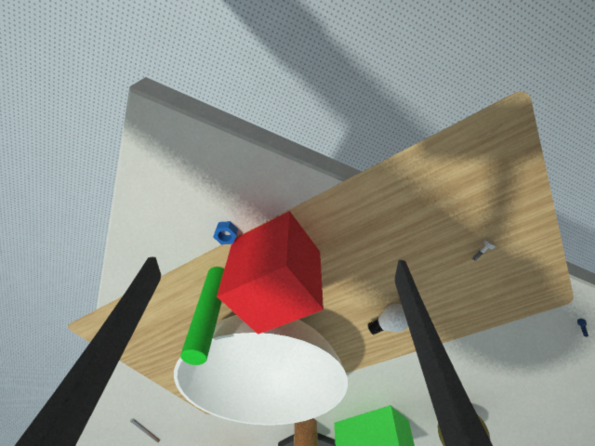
Only counting the approach direction, the block at pixel (272, 275) is forward of the fingertip plane by 6 cm.
The left/right gap between the gripper fingers and the bulb measures 9 cm right.
The camera depth at the cylinder at pixel (306, 433) is 43 cm.
Counting only the direction the gripper points, the nut is ahead of the jaw tips by 12 cm.
To center on the bowl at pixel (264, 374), the arm must translate left.
Seen from the camera, the cylinder at pixel (204, 321) lies at a depth of 24 cm.
Counting only the direction the gripper points, the bolt at pixel (486, 245) is ahead of the jaw tips by 11 cm.
